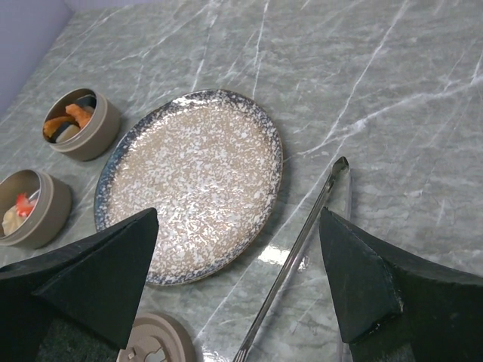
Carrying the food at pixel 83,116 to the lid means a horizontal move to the right in the frame.
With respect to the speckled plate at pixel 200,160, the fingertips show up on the right side of the frame.
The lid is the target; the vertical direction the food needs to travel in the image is down.
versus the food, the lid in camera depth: closer
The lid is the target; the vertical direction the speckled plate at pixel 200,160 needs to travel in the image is down.
